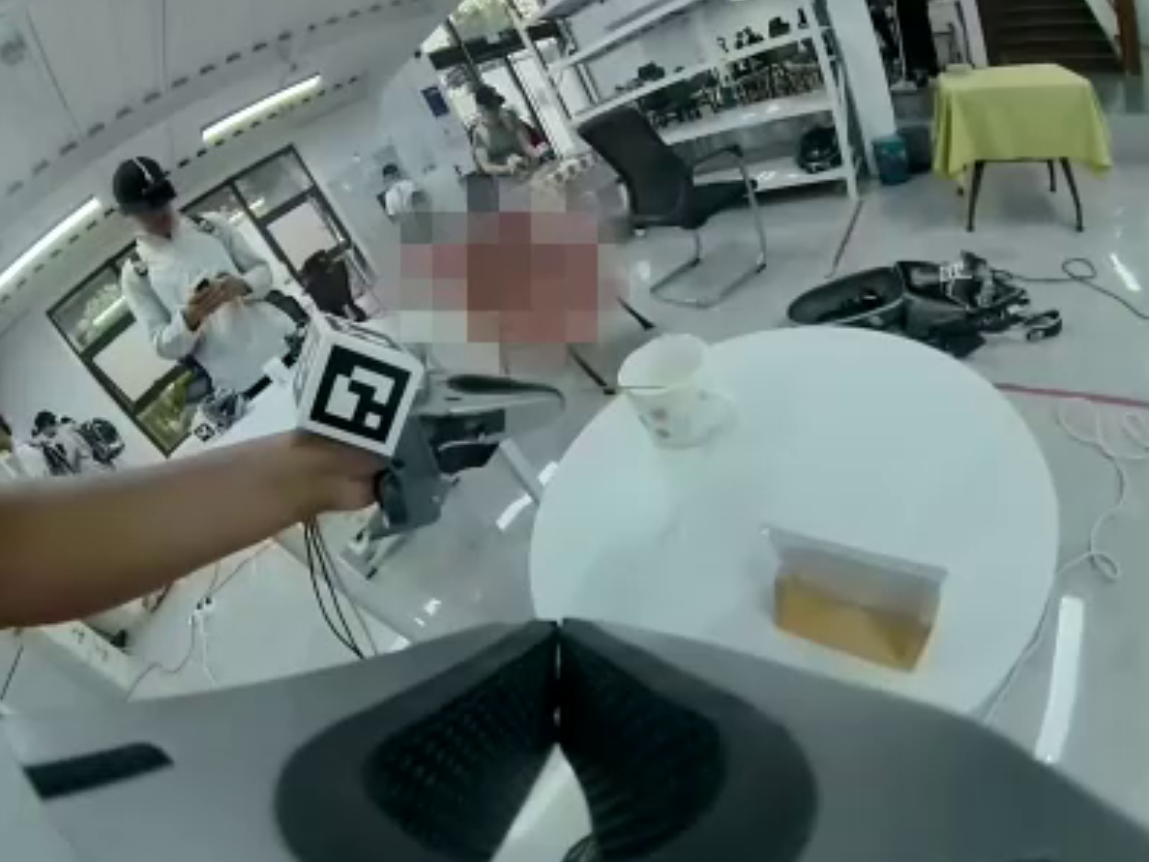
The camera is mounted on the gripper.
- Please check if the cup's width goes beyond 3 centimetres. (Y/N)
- Y
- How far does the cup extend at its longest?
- My estimate is 12.0 centimetres.
